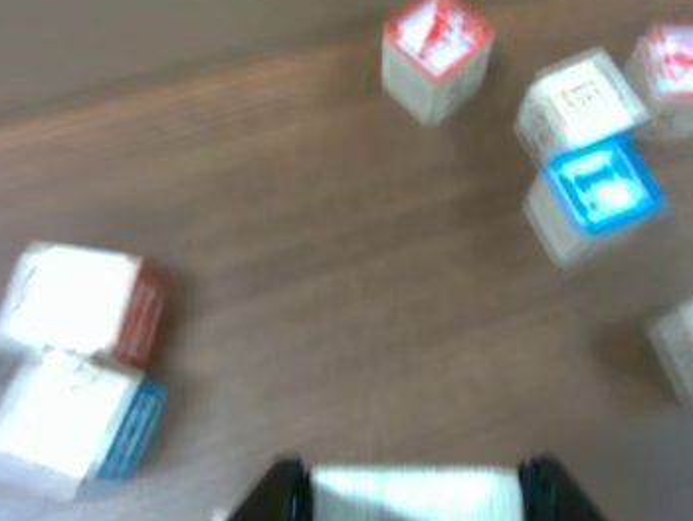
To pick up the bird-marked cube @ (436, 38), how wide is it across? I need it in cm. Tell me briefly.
Close to 4.6 cm.
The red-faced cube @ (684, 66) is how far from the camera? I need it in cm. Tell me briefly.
The depth is 24.5 cm.
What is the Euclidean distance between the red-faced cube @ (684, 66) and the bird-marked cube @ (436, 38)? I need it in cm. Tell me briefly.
Straight line: 9.5 cm.
